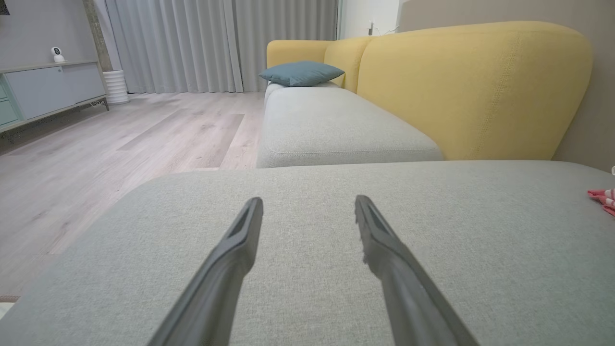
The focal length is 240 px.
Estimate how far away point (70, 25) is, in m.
2.264
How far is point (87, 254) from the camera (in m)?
0.277
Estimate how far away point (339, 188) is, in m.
0.387
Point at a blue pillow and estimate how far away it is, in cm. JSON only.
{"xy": [300, 73], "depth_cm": 162.4}
